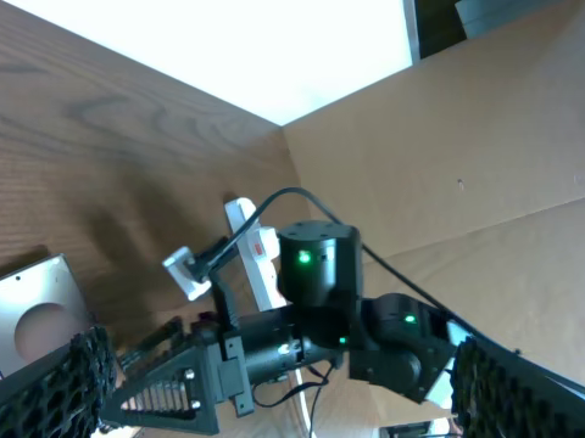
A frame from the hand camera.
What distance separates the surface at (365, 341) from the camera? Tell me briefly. From the lens, the surface at (365, 341) is about 31 centimeters away.
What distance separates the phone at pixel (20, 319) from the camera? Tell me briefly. From the lens, the phone at pixel (20, 319) is about 28 centimeters away.
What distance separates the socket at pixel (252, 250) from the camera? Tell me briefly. From the lens, the socket at pixel (252, 250) is about 60 centimeters away.
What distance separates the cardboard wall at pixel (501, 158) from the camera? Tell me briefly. From the lens, the cardboard wall at pixel (501, 158) is about 88 centimeters away.
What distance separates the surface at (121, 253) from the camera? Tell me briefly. From the lens, the surface at (121, 253) is about 40 centimeters away.
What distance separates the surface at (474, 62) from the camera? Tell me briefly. From the lens, the surface at (474, 62) is about 89 centimeters away.
